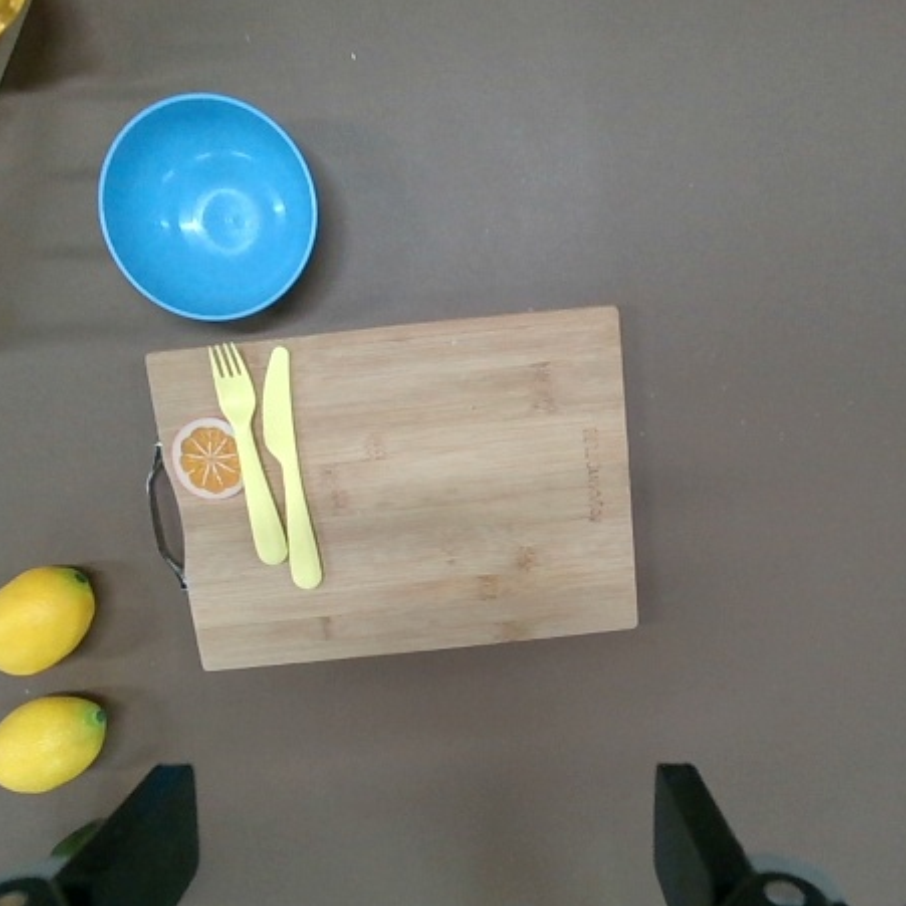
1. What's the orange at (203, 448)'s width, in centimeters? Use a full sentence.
The width across the orange at (203, 448) works out to 4.5 cm.
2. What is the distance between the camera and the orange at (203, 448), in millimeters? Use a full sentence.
The orange at (203, 448) has a depth from the camera of 543 mm.
